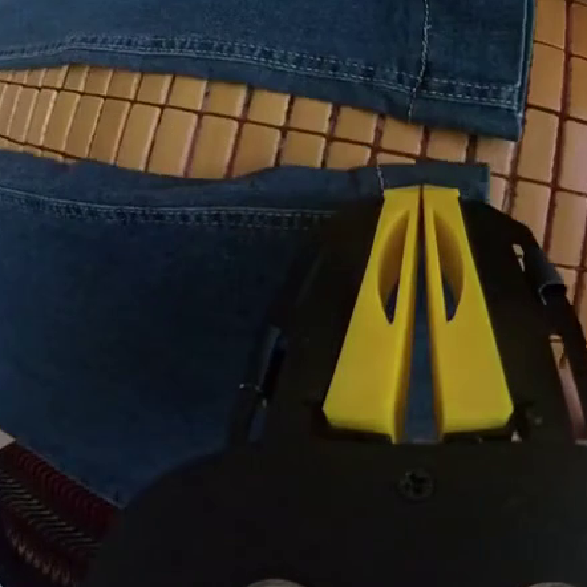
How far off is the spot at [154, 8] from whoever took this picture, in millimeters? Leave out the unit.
178
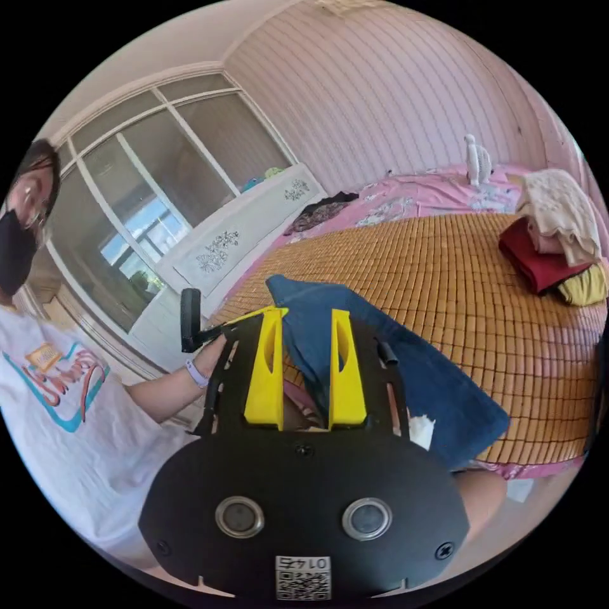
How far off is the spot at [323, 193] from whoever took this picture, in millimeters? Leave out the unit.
1862
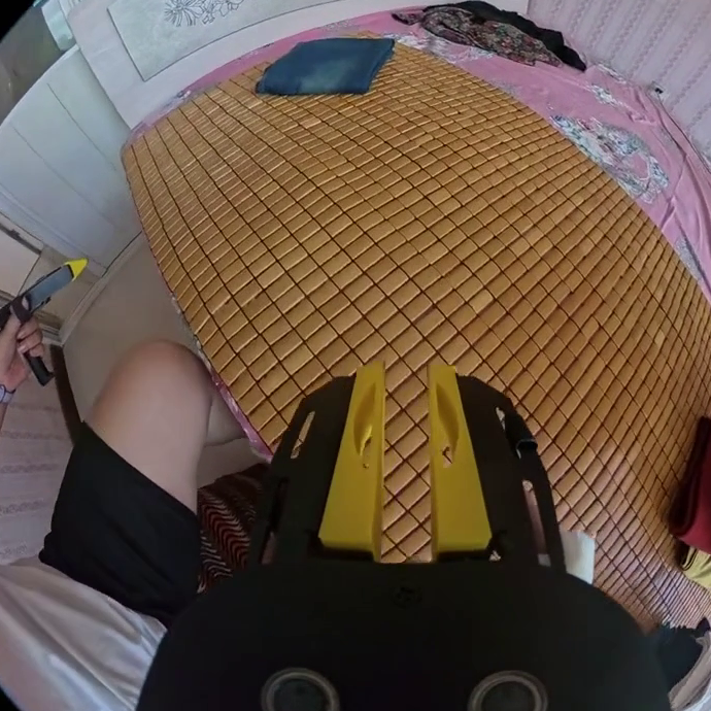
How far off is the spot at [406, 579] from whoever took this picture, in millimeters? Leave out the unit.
44
